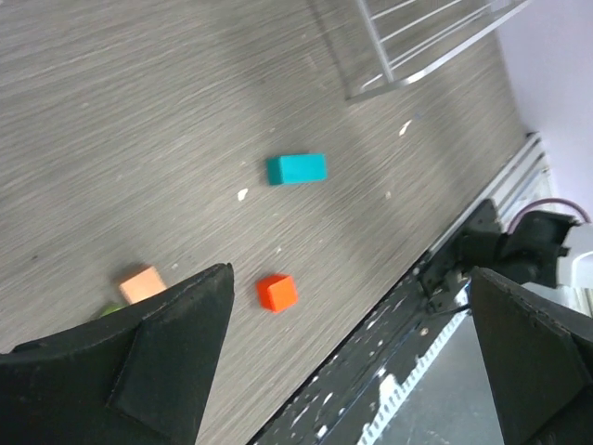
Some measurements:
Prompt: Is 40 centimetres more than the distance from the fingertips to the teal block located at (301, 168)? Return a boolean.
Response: true

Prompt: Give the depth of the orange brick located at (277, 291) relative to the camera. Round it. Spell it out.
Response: thirty-five centimetres

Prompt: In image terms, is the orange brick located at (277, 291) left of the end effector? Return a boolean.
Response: true

